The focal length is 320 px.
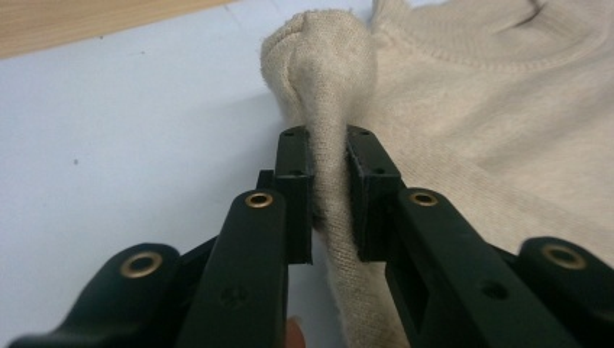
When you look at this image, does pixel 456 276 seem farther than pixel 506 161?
No

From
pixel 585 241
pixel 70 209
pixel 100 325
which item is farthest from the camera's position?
pixel 70 209

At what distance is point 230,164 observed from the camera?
155mm

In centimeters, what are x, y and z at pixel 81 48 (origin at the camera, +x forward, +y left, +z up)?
(18.7, 13.5, 7.6)

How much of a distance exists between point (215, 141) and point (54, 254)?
83mm

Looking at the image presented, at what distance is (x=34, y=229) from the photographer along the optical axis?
13.4 cm

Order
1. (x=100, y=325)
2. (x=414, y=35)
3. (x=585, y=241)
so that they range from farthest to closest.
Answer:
(x=414, y=35), (x=585, y=241), (x=100, y=325)

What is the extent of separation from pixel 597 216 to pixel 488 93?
0.264ft

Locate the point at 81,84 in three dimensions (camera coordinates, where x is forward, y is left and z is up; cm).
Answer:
(17.3, 12.5, 5.0)

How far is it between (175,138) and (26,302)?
3.49 inches

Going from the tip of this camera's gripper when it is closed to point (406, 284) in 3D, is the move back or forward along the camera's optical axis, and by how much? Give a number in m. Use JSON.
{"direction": "back", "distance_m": 0.033}

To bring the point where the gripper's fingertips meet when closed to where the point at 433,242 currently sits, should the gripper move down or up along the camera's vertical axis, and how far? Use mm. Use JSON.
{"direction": "down", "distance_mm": 18}

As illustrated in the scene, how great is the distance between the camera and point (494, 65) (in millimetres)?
189

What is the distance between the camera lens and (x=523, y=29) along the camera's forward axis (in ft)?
0.704

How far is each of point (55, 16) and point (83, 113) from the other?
0.115m

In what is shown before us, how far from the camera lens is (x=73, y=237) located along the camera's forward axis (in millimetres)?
133

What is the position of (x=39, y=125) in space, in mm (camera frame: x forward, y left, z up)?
(159, 136, 25)

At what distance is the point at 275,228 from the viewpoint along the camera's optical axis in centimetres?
6.8

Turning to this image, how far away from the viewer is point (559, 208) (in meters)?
0.125

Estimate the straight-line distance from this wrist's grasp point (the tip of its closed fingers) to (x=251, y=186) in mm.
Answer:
54

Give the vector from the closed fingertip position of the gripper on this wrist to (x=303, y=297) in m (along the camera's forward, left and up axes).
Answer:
(0.020, 0.006, -0.055)

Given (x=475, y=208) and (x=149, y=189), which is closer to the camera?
(x=475, y=208)

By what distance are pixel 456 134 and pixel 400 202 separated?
94 millimetres

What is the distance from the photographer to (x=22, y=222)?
5.30 inches

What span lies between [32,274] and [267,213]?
0.118m

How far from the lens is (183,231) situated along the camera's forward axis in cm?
13.8

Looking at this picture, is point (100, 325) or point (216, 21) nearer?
point (100, 325)
